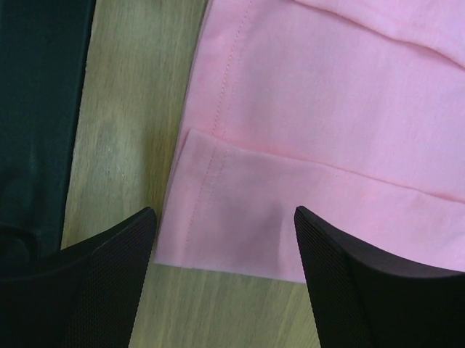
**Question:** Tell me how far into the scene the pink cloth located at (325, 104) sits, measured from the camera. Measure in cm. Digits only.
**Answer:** 16.2

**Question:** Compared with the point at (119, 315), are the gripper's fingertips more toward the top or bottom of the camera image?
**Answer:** top

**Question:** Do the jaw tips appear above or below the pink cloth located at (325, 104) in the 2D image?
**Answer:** below

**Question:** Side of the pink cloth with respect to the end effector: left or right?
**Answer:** right

